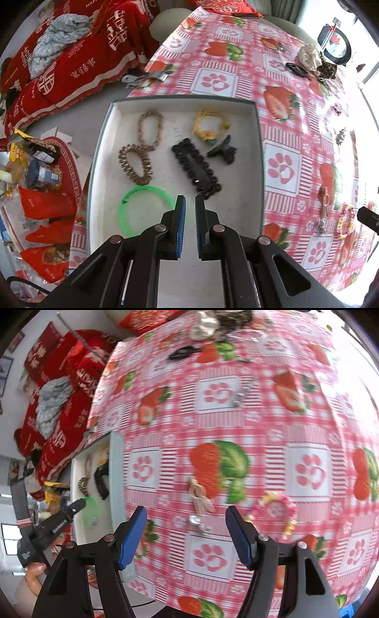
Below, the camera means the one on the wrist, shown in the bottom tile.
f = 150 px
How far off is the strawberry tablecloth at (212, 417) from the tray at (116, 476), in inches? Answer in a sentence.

distance from the tray at (116, 476) to the strawberry tablecloth at (212, 417) is roughly 7.5 inches

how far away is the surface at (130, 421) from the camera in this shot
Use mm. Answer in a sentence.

The distance between the lens and the surface at (130, 421) is 278 millimeters.

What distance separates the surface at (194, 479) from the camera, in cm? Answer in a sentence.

From the viewpoint of this photo, the surface at (194, 479) is 19.9 centimeters away.

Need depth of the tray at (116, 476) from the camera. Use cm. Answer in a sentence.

The tray at (116, 476) sits 24.1 centimeters from the camera.

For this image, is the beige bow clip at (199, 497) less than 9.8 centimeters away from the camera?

no

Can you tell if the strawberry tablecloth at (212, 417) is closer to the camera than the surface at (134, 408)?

yes

